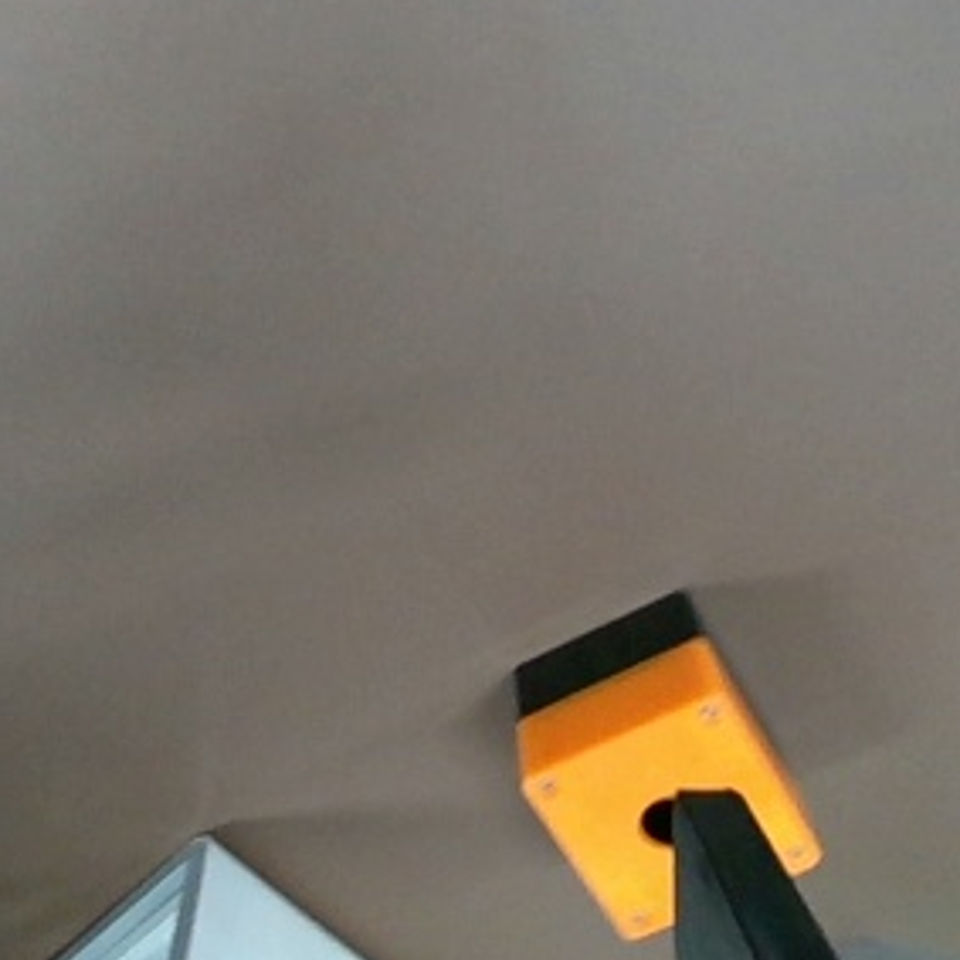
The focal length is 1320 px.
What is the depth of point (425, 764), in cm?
49.7
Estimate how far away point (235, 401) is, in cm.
44.6
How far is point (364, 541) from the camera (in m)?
0.463
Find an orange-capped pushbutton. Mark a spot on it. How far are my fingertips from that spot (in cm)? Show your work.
Where the fingertips would meet: at (288, 819), depth ≈ 16.4 cm
Orange-capped pushbutton: at (632, 717), depth ≈ 42.0 cm
Forward = object depth − fingertip depth = 42.0 − 16.4 = 25.6 cm
Right of the fingertips ≈ 9.3 cm
Down from the fingertips ≈ 6.1 cm
Distance = √(forward² + right² + down²) = √(25.6² + 9.3² + 6.1²) = 27.9 cm
